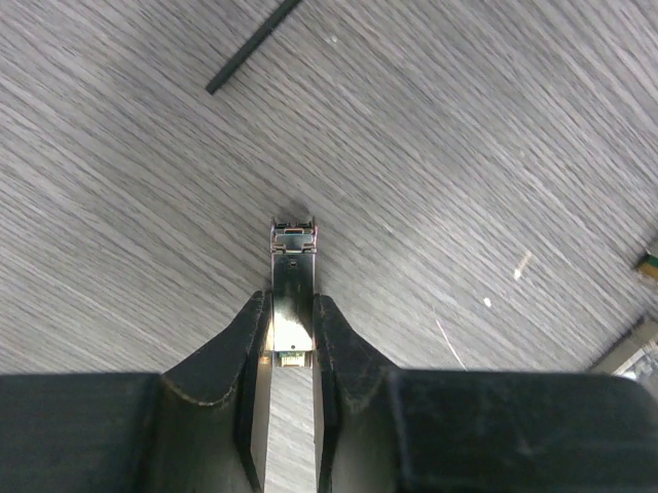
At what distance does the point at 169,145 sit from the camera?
12.9 centimetres

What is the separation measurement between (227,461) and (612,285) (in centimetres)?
16.3

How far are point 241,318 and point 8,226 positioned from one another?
83mm

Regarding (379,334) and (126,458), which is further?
(379,334)

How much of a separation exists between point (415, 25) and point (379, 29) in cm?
1.0

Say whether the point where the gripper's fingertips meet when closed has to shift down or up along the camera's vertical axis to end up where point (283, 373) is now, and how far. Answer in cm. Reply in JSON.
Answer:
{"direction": "down", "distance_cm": 2.8}

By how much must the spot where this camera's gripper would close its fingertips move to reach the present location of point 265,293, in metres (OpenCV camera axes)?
(-0.007, -0.004, -0.006)

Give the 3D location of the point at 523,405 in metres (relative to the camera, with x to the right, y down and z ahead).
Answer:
(0.014, 0.012, 0.034)

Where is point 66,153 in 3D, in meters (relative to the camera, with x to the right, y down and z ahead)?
(-0.078, -0.028, 0.126)

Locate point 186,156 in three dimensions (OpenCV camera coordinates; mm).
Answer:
(-43, -27, 131)

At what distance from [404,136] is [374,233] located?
0.032 meters

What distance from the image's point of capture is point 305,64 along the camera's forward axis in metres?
0.127

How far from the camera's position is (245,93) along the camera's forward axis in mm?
127

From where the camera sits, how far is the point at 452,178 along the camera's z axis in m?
0.146

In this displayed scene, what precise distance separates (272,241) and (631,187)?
122mm

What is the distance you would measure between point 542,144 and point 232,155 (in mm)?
98

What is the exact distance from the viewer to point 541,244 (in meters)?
0.160

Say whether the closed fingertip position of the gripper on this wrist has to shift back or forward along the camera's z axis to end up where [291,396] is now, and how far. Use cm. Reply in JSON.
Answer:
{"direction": "forward", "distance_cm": 2.0}

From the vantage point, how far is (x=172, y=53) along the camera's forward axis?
0.121 m

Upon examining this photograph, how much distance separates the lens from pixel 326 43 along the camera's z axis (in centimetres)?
12.6

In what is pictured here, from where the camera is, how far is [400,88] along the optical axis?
0.438 feet

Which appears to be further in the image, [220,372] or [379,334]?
[379,334]

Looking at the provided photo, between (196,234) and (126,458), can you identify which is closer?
(126,458)

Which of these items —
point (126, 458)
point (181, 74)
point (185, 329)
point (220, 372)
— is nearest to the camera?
point (126, 458)

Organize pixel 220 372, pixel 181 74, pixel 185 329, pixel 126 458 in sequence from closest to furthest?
pixel 126 458 → pixel 220 372 → pixel 181 74 → pixel 185 329

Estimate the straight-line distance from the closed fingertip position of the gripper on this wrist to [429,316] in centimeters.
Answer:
5.2

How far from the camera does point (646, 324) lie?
0.572 feet
